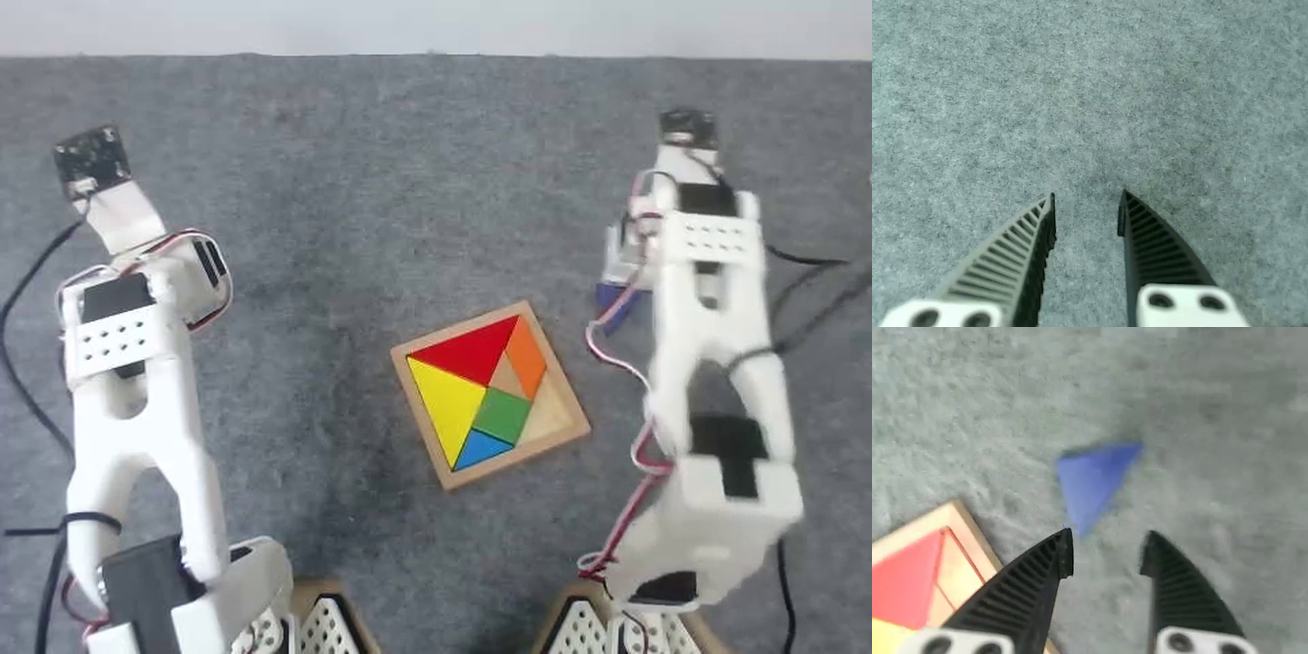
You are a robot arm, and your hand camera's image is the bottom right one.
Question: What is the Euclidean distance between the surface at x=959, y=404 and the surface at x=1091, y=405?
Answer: 7.1cm.

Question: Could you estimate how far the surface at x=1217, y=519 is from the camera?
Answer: 17.5cm.

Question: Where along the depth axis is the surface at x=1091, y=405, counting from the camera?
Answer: 16.4cm.

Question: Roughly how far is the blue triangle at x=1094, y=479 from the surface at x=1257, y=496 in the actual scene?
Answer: 9.1cm.

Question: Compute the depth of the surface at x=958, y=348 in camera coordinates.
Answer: 16.1cm.

